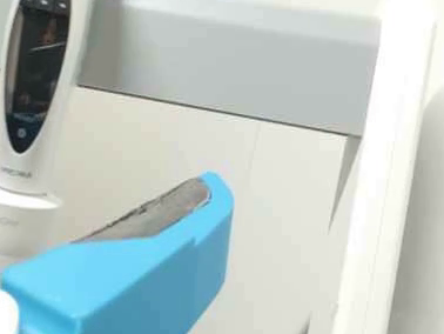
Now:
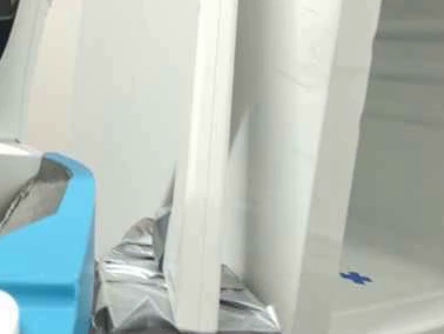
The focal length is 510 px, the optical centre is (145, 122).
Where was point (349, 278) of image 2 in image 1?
out of view
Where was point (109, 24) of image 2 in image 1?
[210, 140]
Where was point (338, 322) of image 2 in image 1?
out of view
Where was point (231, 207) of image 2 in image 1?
out of view
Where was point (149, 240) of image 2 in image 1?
out of view
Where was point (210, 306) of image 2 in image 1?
out of view
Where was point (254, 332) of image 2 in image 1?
out of view
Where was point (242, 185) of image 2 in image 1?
out of view
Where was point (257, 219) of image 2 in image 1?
out of view
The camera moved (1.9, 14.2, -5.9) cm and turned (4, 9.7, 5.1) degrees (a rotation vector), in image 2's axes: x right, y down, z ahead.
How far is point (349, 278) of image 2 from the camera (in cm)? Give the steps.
Same point in image 1: out of view, so can't triangulate
Depth ~ 43.6 cm
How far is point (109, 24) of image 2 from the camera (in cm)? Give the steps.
Same point in image 1: (210, 140)
Lens distortion: small
Corrected for the turn = (210, 140) rotated by (-4, -9.7, -5.1) degrees = (126, 174)
Disparity in y = 174 - 24 = 150 px
Pixels from centre = 174 - 122 = 52 px
Depth = (focal length * move down - pixels from centre * move ahead) / disparity = (510 * 14.2 - 52 * (-5.9)) / 150 = (7242 - (-306.8)) / 150 = 7548.8 / 150 = 50.3 cm
